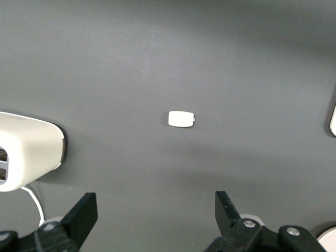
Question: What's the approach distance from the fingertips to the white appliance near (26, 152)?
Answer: 25.4 centimetres.

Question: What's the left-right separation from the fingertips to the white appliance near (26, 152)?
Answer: Left 28.7 centimetres.

